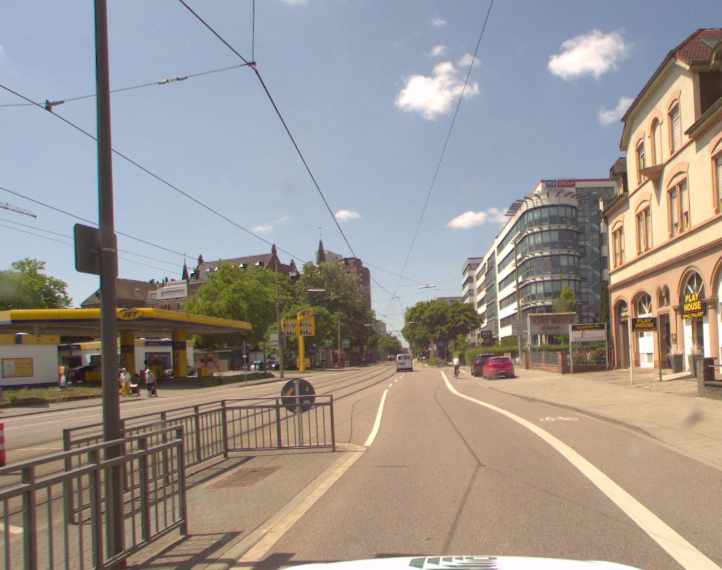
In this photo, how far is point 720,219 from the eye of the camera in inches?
691

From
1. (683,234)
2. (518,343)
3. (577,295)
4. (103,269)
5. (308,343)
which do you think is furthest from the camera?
(308,343)

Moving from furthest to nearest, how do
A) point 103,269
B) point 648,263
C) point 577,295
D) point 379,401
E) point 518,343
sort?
point 577,295
point 518,343
point 648,263
point 379,401
point 103,269

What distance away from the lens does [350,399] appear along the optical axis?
65.9 ft

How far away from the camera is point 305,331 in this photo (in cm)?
6979

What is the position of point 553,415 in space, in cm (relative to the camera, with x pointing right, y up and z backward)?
(464, -307, -1205)

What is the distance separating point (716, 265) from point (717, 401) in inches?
335

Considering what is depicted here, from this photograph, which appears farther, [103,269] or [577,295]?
[577,295]

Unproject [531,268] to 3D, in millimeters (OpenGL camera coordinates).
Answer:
(22178, 2158, -67466)

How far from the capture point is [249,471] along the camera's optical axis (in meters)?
7.42

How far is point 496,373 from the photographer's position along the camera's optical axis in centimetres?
3291

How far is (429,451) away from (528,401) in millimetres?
9056

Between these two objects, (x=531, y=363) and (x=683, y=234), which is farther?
(x=531, y=363)

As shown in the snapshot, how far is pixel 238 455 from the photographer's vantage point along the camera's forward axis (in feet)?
29.1

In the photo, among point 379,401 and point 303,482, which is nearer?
point 303,482

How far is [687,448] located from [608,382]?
539 inches

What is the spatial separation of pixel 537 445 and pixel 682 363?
15.6 metres

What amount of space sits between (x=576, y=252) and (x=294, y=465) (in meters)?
64.8

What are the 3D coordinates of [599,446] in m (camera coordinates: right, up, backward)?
(3.76, -2.49, -7.77)

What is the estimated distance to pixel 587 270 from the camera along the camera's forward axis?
223ft

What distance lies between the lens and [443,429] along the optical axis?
34.5ft

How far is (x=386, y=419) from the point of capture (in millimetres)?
12768

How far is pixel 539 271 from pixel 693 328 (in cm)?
5235
